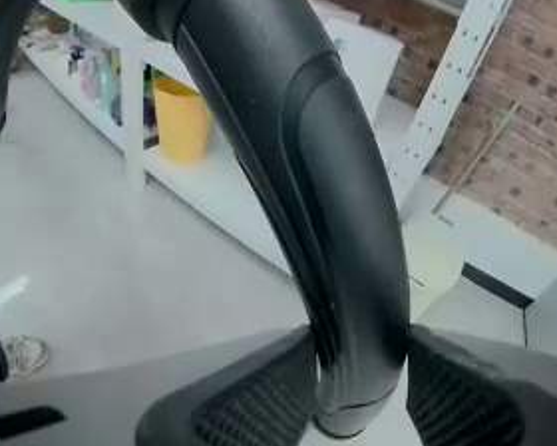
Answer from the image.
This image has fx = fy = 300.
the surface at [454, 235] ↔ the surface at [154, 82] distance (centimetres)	112.0
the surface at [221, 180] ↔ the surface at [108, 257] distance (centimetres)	48.6
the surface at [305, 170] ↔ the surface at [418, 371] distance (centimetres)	8.4
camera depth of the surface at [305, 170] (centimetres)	9.5
